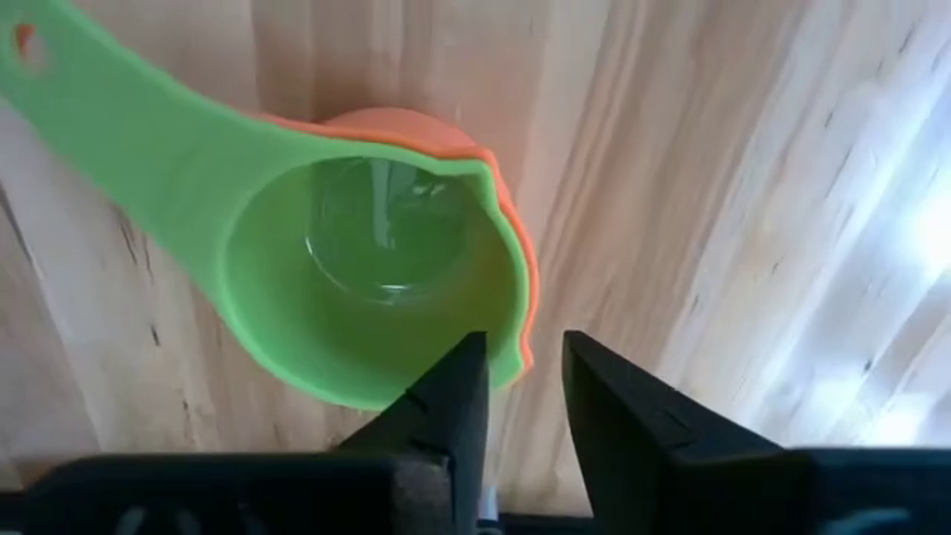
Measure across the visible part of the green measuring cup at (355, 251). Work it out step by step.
Real span: about 12.0 cm
Edge pixels: (64, 158), (537, 309)
Span in the image = sqrt((537 - 64)^2 + (309 - 158)^2) = 497 px
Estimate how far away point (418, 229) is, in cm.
16.7
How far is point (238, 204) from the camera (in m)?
0.111
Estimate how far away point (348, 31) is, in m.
0.146
